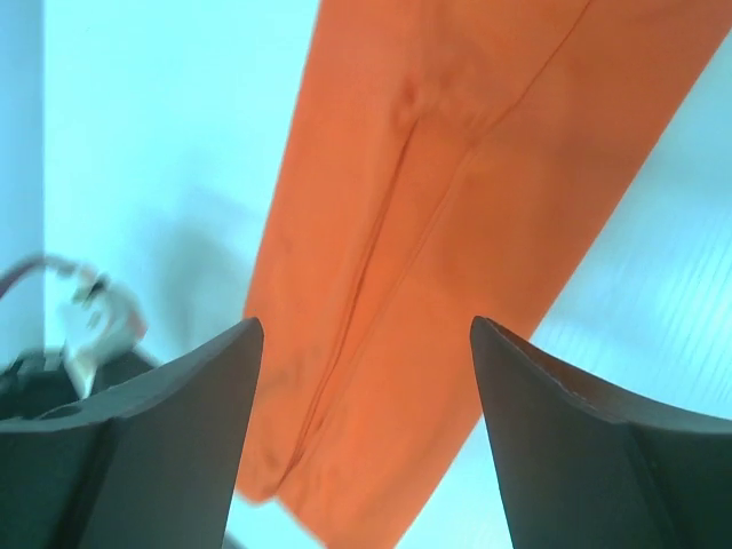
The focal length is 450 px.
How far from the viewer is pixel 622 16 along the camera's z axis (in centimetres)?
23.6

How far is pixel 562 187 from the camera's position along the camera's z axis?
10.38 inches

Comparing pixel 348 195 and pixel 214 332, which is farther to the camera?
pixel 214 332

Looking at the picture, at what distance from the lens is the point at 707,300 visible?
239 mm

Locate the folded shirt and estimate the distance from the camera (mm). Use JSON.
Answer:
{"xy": [435, 286], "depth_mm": 313}

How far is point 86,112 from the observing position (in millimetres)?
540

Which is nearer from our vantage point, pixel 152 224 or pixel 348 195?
pixel 348 195

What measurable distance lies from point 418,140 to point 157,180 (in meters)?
0.323

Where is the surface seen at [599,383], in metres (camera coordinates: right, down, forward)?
(0.046, 0.023, 0.088)

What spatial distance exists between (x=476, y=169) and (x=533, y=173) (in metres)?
0.035

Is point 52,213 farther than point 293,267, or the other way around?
point 52,213

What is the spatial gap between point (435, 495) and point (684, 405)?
0.188m

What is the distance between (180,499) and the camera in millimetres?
84

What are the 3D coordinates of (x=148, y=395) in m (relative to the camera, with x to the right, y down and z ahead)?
(-0.042, 0.024, 0.080)

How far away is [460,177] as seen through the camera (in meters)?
0.290

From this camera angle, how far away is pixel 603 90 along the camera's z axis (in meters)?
0.246

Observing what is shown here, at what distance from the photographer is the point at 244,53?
39.4 cm

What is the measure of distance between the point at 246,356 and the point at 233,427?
21 mm
